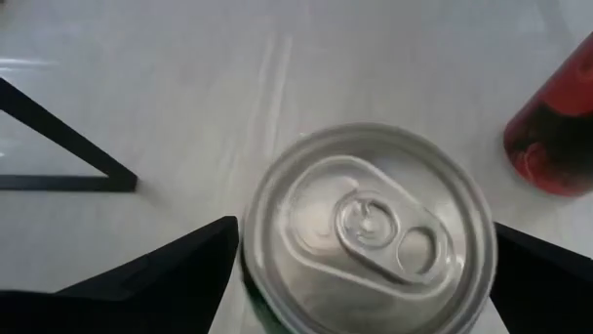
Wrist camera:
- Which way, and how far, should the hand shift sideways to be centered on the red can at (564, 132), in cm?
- 11.7 cm to the right to line up with the red can at (564, 132).
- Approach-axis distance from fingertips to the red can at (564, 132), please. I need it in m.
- Approximately 0.062 m.
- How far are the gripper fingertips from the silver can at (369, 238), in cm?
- Around 2.6 cm, I'd say.
